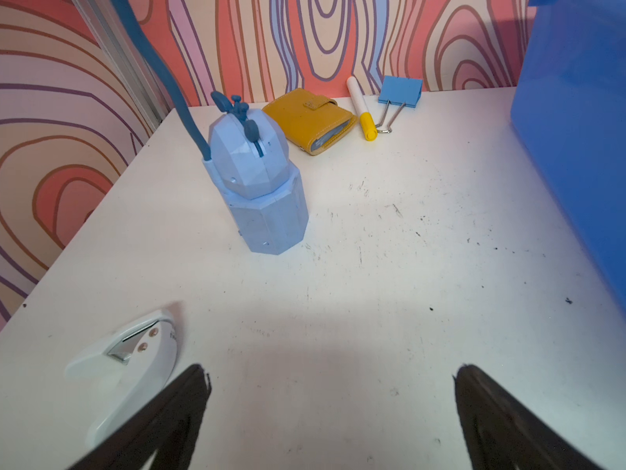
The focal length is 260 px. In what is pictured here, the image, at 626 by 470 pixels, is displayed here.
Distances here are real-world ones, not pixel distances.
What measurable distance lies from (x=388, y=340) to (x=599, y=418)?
11.3 cm

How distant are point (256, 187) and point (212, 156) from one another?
32 mm

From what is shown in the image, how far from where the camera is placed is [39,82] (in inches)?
11.46

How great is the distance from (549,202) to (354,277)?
0.183 metres

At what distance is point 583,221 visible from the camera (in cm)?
17.8

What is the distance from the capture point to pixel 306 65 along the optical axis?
1.242 ft

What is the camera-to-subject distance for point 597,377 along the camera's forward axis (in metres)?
0.141

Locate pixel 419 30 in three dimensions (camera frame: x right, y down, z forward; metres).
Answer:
(0.142, -0.254, 0.335)

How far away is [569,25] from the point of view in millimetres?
172

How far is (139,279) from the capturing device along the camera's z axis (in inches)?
8.97

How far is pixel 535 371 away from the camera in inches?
5.77

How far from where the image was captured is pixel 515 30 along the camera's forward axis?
1.057ft

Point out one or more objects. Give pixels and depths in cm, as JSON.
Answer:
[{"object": "white hole punch", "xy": [128, 366], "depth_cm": 16.2}]

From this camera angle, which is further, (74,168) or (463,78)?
(463,78)

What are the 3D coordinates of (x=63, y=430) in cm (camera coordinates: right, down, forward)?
(-14.8, 10.9, 16.9)

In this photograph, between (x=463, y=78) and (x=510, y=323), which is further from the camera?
(x=463, y=78)

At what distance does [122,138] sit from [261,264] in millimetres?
319

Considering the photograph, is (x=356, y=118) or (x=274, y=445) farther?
(x=356, y=118)
